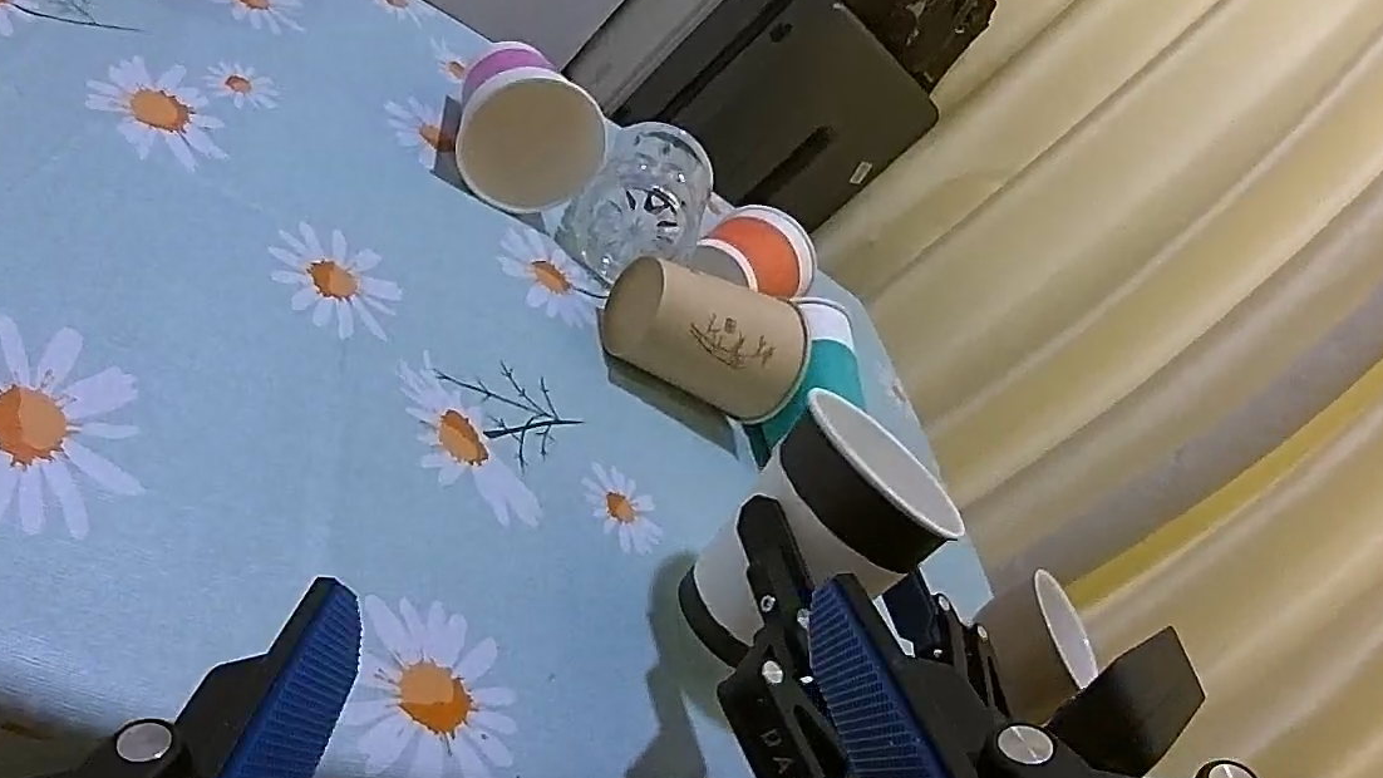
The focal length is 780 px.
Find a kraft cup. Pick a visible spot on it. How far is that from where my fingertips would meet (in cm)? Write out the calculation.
Where the fingertips would meet: pixel (587, 593), depth ≈ 13.1 cm
Kraft cup: pixel (736, 348), depth ≈ 36.4 cm
Forward = object depth - fingertip depth = 36.4 - 13.1 = 23.3 cm
Right of the fingertips ≈ 7.0 cm
Down from the fingertips ≈ -5.5 cm
Total distance = √(forward² + right² + down²) = √(23.3² + 7.0² + (-5.5)²) = 24.9 cm
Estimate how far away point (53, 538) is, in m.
0.15
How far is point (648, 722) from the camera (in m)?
0.25
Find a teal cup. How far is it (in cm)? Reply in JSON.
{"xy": [833, 364], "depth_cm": 41.1}
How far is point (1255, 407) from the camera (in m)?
0.70
